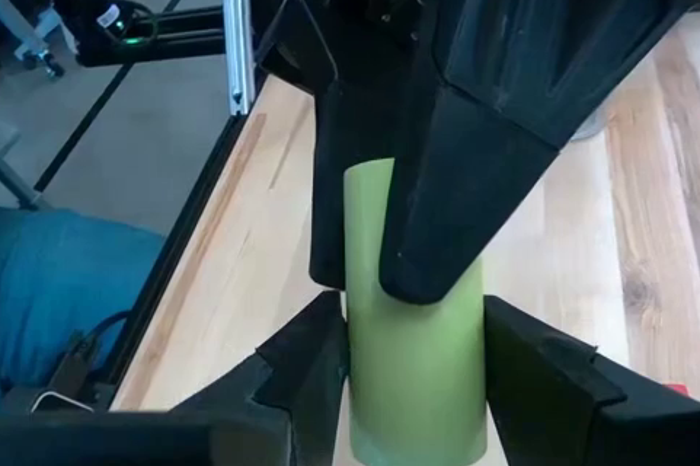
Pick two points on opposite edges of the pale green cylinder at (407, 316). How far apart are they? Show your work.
Real size: about 2.6 cm
Opposite edges: (348, 318), (482, 314)
Size in the image = sqrt((482 - 348)^2 + (318 - 314)^2) = 134 px
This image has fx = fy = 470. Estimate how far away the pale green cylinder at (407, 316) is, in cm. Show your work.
Depth = focal length * real size / size in the image = 470 * 2.6 / 134 = 9.1 cm
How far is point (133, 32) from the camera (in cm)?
57.9
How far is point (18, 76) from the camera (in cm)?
245.2
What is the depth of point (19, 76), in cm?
244.7
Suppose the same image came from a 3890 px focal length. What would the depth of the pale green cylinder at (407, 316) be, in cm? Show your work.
Depth = focal length * real size / size in the image = 3890 * 2.6 / 134 = 75.5 cm
